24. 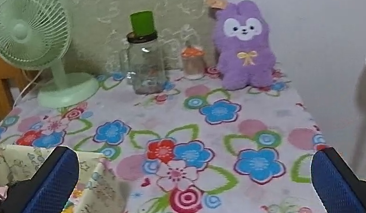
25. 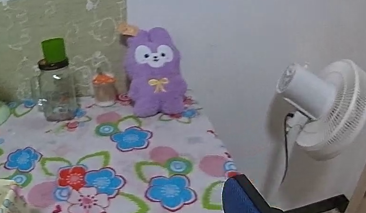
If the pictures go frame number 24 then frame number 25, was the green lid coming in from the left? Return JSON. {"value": "no"}
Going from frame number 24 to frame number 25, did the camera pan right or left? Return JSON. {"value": "right"}
